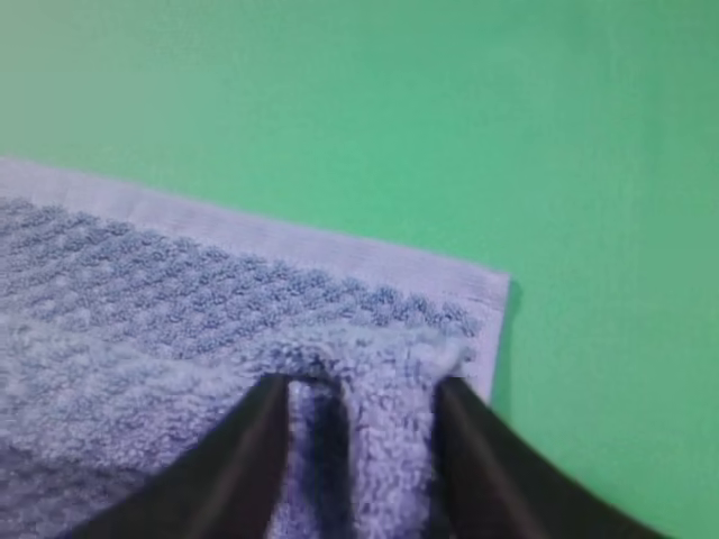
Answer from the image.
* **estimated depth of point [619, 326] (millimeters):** 254
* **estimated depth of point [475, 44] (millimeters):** 280
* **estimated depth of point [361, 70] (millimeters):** 274
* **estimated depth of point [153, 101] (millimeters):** 264
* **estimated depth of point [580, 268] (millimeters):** 259
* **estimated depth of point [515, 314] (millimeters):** 252
